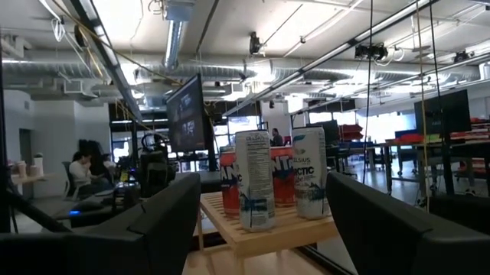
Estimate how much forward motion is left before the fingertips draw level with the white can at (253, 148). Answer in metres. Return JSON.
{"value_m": 0.254}

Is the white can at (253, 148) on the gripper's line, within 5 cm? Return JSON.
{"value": false}

